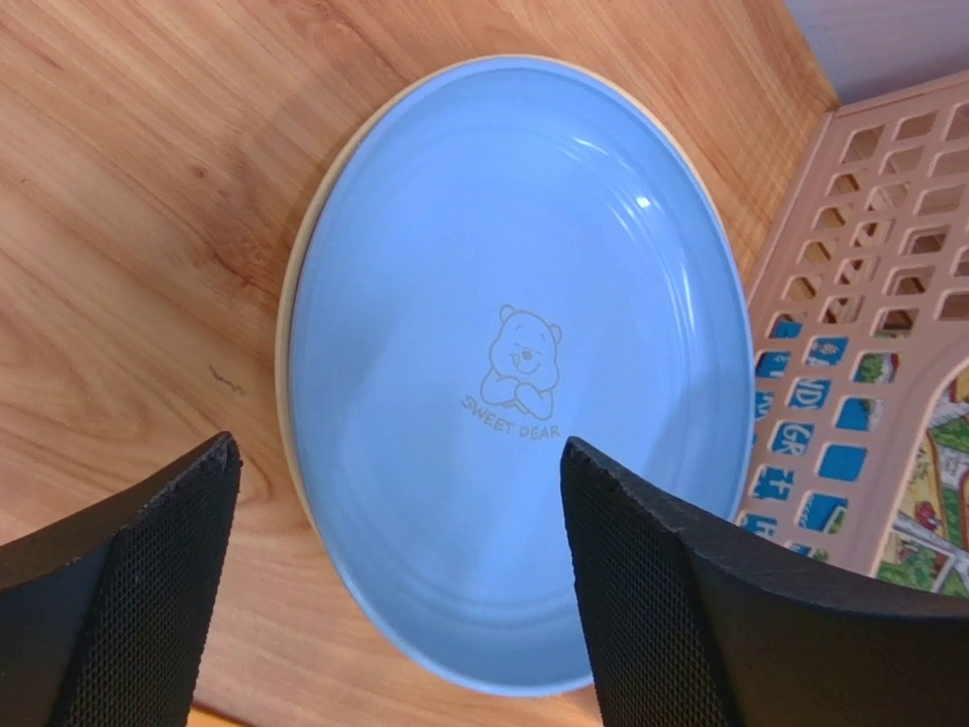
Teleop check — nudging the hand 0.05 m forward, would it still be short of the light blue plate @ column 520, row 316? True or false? True.
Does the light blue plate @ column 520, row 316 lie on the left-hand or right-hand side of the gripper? Right.
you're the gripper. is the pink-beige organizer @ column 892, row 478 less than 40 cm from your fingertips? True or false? True.
